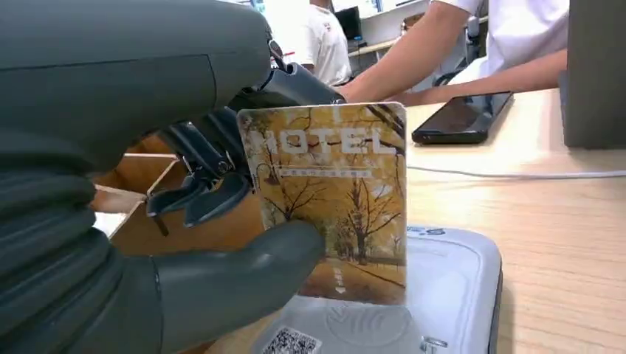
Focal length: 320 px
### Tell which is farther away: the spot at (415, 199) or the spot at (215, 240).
The spot at (415, 199) is the farther one.

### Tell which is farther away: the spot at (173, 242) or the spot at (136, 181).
The spot at (136, 181) is the farther one.

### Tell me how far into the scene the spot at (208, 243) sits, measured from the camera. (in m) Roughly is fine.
0.16m, roughly.

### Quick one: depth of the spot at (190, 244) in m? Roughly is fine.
The camera is 0.15m from the spot at (190, 244).

